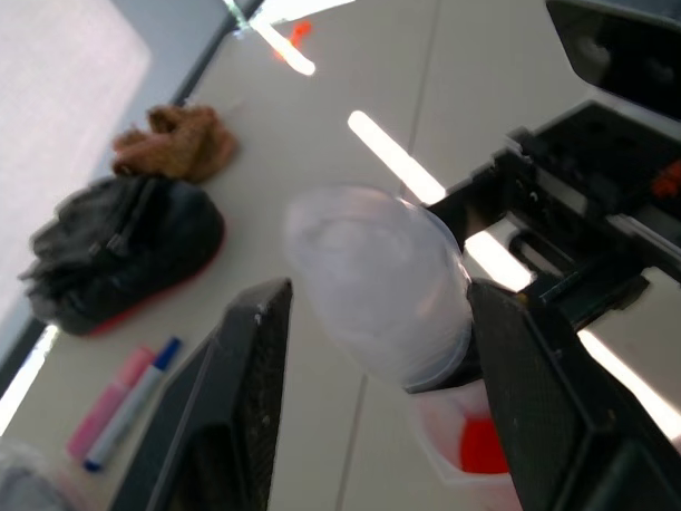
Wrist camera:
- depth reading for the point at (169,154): 523 millimeters
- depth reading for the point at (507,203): 165 millimeters
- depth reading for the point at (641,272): 121 millimeters
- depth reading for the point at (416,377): 116 millimeters
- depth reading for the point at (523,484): 79 millimeters
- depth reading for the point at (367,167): 448 millimeters
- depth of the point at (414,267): 109 millimeters
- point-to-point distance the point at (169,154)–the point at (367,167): 244 millimeters
